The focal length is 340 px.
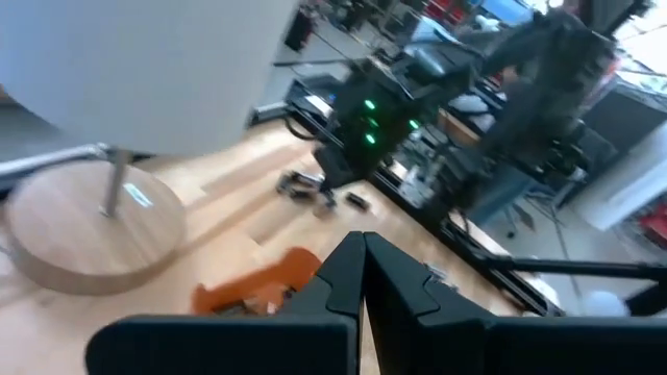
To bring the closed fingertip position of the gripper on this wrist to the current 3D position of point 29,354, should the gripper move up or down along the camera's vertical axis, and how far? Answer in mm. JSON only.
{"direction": "down", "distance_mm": 100}

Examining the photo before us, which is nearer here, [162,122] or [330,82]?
[162,122]

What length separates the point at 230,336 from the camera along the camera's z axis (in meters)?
0.035

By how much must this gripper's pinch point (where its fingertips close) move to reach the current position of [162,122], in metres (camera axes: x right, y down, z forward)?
(-0.109, -0.058, 0.081)

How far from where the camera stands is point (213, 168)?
0.487 m

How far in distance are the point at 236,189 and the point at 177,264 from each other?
153 mm

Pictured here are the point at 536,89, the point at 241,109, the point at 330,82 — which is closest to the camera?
the point at 241,109

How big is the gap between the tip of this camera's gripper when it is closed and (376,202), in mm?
552

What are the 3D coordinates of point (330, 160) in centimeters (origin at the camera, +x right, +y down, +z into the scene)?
(-0.7, -4.1, 46.9)

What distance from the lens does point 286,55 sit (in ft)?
11.481

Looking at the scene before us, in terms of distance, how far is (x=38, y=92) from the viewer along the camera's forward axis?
6.78 inches

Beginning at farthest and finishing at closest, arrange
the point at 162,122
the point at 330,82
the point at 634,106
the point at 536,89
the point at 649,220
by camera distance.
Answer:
the point at 649,220
the point at 634,106
the point at 330,82
the point at 536,89
the point at 162,122

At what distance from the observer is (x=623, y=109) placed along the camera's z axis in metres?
3.087

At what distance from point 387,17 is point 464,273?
5185mm

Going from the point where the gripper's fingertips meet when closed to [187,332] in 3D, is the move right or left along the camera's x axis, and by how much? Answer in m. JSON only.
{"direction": "left", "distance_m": 0.025}

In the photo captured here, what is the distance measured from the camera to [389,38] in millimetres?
5126

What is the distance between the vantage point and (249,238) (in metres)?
0.429

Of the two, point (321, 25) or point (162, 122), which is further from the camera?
point (321, 25)

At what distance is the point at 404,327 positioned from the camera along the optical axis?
65 mm

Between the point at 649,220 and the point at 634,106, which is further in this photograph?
the point at 649,220

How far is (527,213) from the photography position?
3838 mm

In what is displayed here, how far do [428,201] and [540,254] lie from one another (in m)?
3.111

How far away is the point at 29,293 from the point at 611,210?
571.8cm

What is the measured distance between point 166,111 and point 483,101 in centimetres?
194.0

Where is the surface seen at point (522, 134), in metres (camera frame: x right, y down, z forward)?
(0.311, -0.093, 0.558)

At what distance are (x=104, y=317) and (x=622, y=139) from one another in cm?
420.7

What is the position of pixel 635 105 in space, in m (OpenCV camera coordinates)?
(2.738, -0.775, 3.053)
